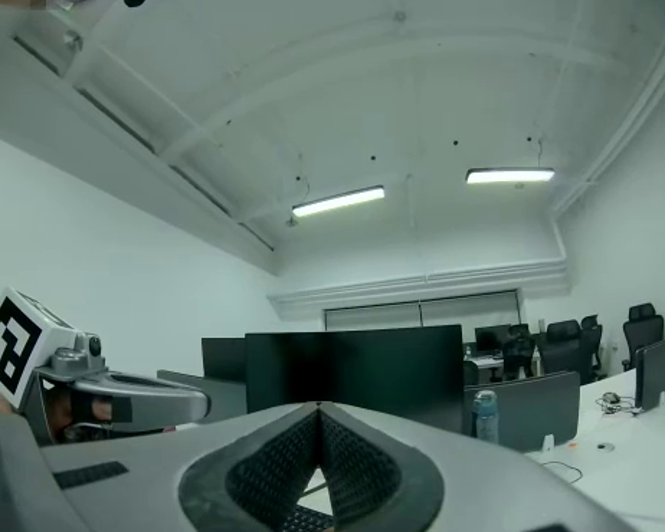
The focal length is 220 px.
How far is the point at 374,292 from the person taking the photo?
3.59 metres

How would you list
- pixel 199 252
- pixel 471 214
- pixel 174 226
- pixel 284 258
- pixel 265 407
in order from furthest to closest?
pixel 284 258
pixel 471 214
pixel 199 252
pixel 174 226
pixel 265 407

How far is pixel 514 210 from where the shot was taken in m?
3.16

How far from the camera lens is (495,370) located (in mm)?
2372

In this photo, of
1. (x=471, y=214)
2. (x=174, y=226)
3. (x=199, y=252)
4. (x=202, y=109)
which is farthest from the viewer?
(x=471, y=214)

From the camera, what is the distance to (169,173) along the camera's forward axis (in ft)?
7.65

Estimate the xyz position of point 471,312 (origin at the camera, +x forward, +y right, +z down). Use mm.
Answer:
(3466, 2476, 767)

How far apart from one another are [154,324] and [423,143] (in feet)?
12.59

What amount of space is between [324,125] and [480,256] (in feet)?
9.71

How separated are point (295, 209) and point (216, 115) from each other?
1462 millimetres

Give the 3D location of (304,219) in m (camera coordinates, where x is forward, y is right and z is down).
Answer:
(4.011, -0.513, -0.875)

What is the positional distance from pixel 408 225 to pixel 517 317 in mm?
2552

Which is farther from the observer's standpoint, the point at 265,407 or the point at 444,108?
the point at 444,108

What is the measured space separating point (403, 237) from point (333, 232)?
53.34 inches

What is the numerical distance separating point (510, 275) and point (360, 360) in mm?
3612

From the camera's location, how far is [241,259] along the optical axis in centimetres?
354.4

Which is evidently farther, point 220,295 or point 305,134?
point 220,295

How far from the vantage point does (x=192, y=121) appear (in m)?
1.89

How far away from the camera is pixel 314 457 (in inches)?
3.17

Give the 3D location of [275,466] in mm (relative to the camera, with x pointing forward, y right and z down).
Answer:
(56, -19, 70)

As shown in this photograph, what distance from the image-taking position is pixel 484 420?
0.43 meters

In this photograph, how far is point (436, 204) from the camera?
142.92 inches

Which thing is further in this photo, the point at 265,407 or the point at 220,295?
the point at 220,295
